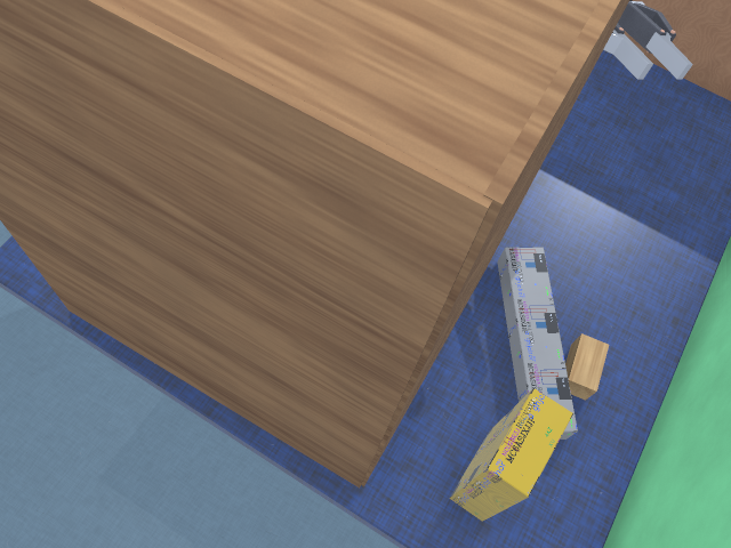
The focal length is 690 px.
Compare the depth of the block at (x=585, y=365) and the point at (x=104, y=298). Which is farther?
Of the block at (x=585, y=365) and the point at (x=104, y=298), the more remote from the camera is the block at (x=585, y=365).
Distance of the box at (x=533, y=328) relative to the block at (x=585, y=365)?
From the block at (x=585, y=365) to the box at (x=533, y=328) it is 2.6 in.
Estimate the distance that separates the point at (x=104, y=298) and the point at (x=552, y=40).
The direct distance between the point at (x=104, y=298) and the point at (x=552, y=40) works out to 18.9 in.
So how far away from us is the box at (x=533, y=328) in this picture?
In this image, the depth of the box at (x=533, y=328) is roughly 29.6 in.
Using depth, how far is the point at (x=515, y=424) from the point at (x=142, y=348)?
Between the point at (x=515, y=424) and the point at (x=142, y=348), the distance is 15.0 in.
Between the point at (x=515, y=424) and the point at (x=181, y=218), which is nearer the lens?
Measured from the camera, the closer of the point at (x=181, y=218) and the point at (x=515, y=424) is the point at (x=181, y=218).
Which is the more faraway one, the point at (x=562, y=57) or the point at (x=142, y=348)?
Ranking the point at (x=562, y=57) and the point at (x=142, y=348) by depth, the farther comes out as the point at (x=142, y=348).
